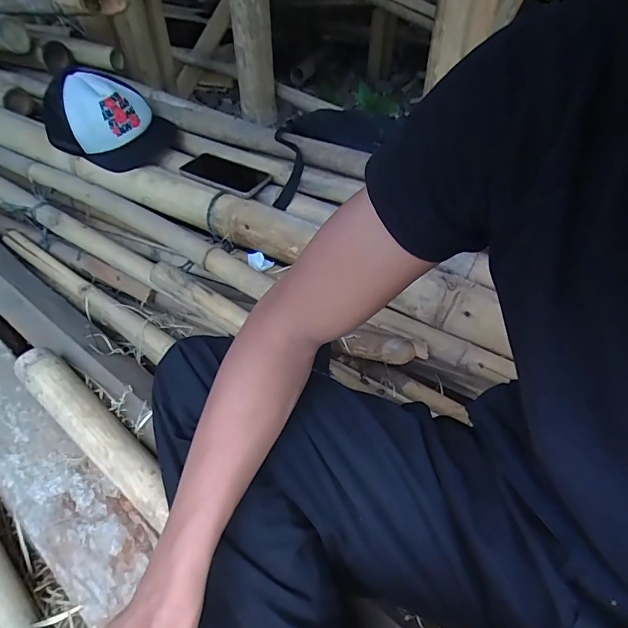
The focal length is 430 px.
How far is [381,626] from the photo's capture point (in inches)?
17.45

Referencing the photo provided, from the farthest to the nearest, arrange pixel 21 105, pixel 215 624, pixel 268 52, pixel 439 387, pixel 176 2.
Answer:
pixel 176 2, pixel 21 105, pixel 268 52, pixel 439 387, pixel 215 624

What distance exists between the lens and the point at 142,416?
55.3 centimetres

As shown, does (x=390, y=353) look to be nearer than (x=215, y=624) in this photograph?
No

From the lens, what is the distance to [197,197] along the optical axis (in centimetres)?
76.5

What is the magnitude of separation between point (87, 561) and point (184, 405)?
260 millimetres

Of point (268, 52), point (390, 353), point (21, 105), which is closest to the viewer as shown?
point (390, 353)

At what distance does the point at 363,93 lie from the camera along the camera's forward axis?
1.409 m

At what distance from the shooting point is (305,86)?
1960 mm

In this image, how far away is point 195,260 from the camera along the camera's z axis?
28.97 inches

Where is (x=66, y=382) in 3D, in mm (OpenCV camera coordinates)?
(-315, 87, 545)

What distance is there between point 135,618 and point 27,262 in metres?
0.719

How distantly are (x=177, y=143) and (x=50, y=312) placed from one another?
0.403 m

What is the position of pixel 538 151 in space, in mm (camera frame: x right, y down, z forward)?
(109, -79, 209)

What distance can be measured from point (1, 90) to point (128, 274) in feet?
2.069

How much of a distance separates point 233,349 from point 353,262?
0.130 m

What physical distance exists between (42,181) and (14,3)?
0.363 m

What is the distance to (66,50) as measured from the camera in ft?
3.472

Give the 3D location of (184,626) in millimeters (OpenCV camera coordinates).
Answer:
(-91, 219, 301)

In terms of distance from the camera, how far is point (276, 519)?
38.5cm

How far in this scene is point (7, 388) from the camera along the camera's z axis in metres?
0.600

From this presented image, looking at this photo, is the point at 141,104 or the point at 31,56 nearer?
the point at 141,104

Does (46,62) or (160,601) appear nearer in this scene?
(160,601)
